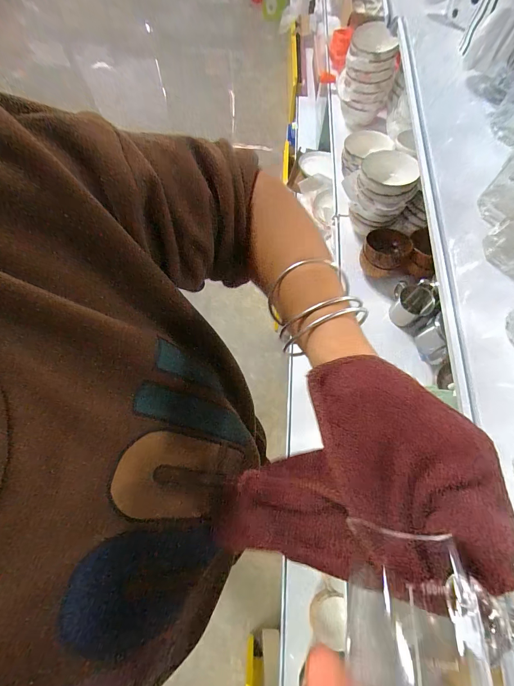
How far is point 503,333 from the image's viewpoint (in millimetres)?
293

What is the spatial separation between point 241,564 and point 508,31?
1444 millimetres

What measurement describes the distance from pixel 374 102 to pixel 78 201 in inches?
38.74

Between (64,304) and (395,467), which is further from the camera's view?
(64,304)

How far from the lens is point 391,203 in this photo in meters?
0.685

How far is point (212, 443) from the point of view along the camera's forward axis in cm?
25.0

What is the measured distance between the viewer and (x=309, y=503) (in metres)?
0.171

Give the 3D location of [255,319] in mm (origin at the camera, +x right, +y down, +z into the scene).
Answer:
(-8, -105, 1486)

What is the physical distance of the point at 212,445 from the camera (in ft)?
0.823

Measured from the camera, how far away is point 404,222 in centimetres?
77.5

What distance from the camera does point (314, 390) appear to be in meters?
0.167

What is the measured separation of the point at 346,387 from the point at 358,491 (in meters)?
0.049

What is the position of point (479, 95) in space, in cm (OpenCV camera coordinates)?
(29.4, -32.5, 42.6)

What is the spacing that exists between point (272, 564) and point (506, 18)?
1.409 meters

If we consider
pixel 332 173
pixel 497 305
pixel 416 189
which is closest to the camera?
pixel 497 305

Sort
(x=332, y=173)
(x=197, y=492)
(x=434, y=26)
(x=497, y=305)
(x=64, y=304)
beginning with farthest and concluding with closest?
(x=332, y=173), (x=434, y=26), (x=497, y=305), (x=197, y=492), (x=64, y=304)

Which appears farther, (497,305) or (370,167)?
(370,167)

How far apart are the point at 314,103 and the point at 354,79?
0.759 meters

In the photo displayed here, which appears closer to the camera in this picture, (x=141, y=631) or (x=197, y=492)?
(x=141, y=631)

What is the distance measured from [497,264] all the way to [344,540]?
0.316 m

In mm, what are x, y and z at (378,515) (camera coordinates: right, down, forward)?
(51, 73, 132)

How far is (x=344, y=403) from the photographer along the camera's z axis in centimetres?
15.7

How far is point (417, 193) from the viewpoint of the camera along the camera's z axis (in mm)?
698
